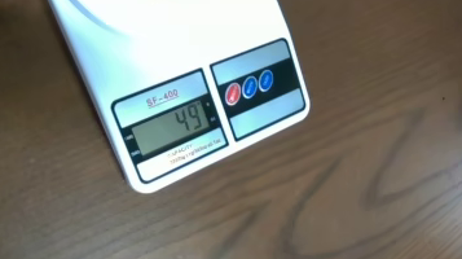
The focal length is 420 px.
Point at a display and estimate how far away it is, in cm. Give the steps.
Location: (181, 122)
Endpoints: (137, 141), (204, 113)
Apparent span = √((204 - 137)² + (141 - 113)²) = 73 px
True span ≈ 4.9 cm
Distance = focal length · true span / apparent span = 420 · 4.9 / 73 = 28.2 cm
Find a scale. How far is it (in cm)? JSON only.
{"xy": [187, 62], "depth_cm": 27.4}
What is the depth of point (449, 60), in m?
0.404
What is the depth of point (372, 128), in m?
0.362
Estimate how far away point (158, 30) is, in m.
0.263
